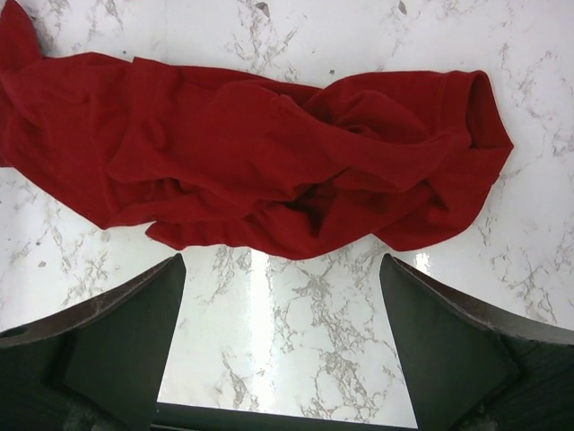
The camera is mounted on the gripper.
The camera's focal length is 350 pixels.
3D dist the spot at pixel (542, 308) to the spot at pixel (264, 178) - 23.8 cm.
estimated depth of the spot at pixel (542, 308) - 26.5 cm.
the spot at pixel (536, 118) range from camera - 27.3 cm.
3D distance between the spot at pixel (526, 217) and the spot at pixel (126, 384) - 29.4 cm.
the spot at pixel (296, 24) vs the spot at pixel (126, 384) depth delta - 23.5 cm.
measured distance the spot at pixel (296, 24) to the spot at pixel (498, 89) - 18.7 cm.
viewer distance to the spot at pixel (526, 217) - 27.1 cm.
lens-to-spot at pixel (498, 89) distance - 28.1 cm.
